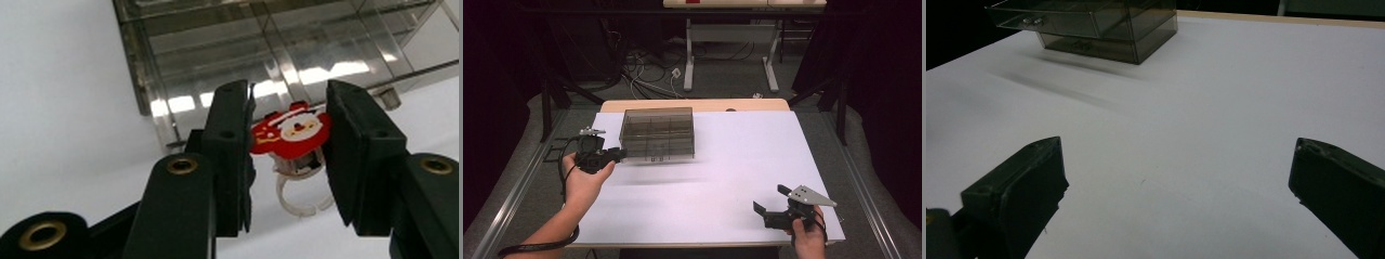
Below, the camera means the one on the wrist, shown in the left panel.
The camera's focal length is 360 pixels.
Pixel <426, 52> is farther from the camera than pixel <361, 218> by 7.1 inches.
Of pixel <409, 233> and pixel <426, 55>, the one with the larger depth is pixel <426, 55>.
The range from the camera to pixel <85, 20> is 11.6 inches.
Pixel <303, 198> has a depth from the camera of 10.0 inches.
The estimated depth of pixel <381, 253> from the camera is 9.6 inches.
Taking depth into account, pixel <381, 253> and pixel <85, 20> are 11.2 inches apart.
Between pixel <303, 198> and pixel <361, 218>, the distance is 6.8 inches.
